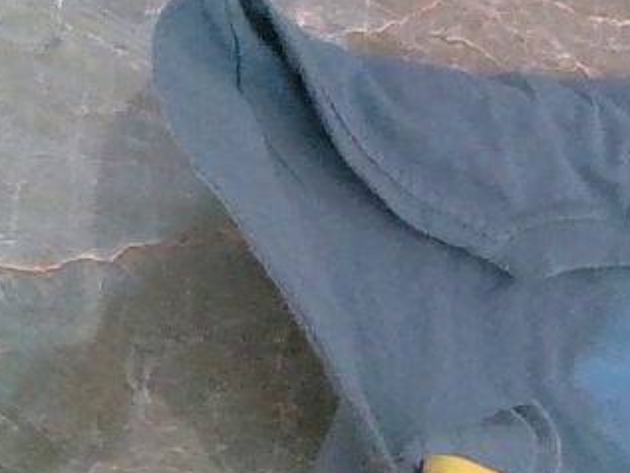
* **the surface at (261, 368) distance to camera:** 27.1 cm.
* **measured depth of the surface at (611, 92):** 31.2 cm.
* **camera-to-surface at (426, 173) distance:** 26.5 cm.
* **the surface at (611, 44) vs the surface at (44, 177) depth delta:** 7.6 cm.
